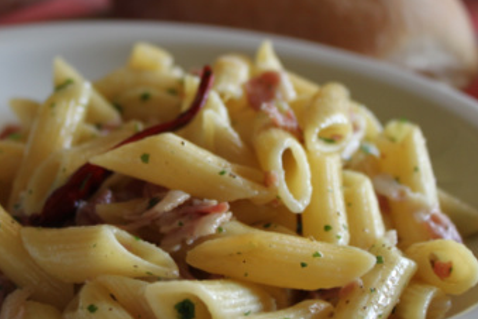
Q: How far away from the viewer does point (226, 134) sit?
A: About 34.8 cm.
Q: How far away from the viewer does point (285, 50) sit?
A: About 44.0 cm.
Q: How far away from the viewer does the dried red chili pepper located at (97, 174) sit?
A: About 33.7 cm.
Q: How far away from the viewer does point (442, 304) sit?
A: About 32.0 cm.
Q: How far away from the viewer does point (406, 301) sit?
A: About 31.6 cm.
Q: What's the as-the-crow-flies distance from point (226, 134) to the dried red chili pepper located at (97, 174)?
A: About 3.7 cm.
